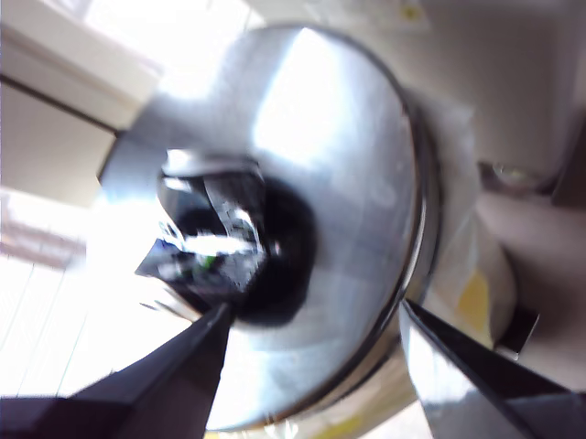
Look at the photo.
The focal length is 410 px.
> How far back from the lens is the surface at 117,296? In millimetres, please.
326 mm
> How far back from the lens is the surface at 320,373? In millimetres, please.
218 mm
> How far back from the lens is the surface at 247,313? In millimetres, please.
254 mm
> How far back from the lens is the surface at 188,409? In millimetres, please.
98 mm
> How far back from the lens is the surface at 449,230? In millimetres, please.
235 mm
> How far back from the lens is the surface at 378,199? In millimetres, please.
229 mm
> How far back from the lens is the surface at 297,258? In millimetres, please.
247 mm
